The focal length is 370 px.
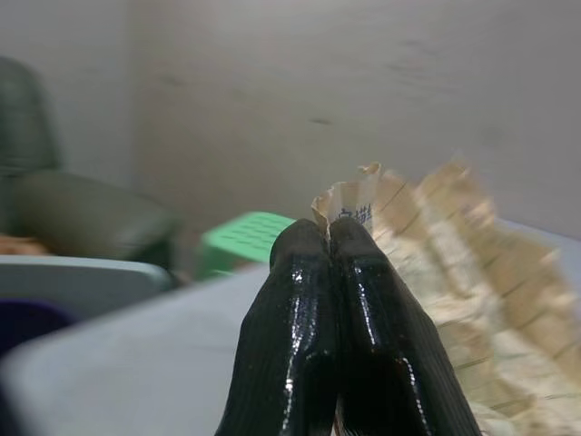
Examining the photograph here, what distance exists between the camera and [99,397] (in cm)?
20.1

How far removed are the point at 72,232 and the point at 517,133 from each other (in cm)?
102.4

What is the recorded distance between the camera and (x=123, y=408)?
19.6 cm

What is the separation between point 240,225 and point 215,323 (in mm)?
588

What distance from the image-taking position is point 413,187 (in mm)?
151

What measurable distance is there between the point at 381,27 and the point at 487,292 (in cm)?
82.5

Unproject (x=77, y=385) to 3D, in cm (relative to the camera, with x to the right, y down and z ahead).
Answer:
(-12.0, 9.6, 20.6)

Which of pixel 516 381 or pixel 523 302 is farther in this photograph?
pixel 523 302

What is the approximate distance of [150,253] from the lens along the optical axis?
86.0cm

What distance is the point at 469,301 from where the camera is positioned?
0.139 meters

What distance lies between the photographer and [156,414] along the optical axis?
195 millimetres

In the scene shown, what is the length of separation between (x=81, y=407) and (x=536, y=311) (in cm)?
22.1

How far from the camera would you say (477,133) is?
0.780 m

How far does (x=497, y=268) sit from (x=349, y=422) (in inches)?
4.37

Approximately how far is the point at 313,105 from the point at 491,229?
843 millimetres

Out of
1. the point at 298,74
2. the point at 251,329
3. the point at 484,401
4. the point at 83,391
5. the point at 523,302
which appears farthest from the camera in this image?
the point at 298,74

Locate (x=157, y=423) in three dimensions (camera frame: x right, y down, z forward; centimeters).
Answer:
(-6.9, 10.9, 19.0)

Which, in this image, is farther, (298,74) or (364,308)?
(298,74)

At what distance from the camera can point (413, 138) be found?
821 mm

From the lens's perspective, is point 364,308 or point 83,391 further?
point 83,391

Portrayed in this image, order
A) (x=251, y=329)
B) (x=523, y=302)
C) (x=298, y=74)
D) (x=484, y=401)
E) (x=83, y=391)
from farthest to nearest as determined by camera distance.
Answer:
(x=298, y=74) > (x=83, y=391) > (x=523, y=302) > (x=484, y=401) > (x=251, y=329)

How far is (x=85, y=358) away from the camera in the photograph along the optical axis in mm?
225

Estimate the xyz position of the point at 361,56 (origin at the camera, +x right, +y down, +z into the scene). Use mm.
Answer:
(167, -366, 852)
